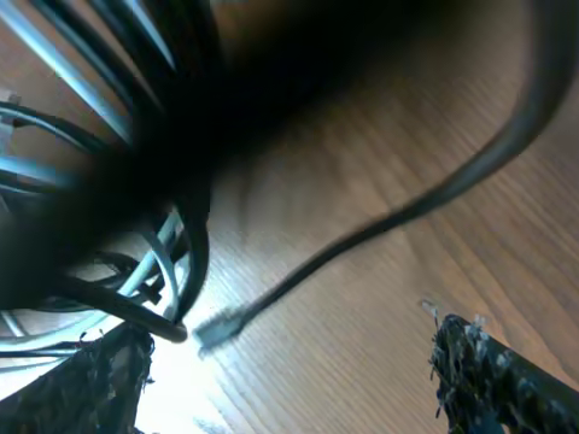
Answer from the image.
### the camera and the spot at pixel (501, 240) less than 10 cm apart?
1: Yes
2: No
2

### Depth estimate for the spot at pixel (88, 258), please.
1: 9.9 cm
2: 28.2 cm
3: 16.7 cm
2

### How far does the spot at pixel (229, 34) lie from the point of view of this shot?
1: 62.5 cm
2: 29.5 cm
2

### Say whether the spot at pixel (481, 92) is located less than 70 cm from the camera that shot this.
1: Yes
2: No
1

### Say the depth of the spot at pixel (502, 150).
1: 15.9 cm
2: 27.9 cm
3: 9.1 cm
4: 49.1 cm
2

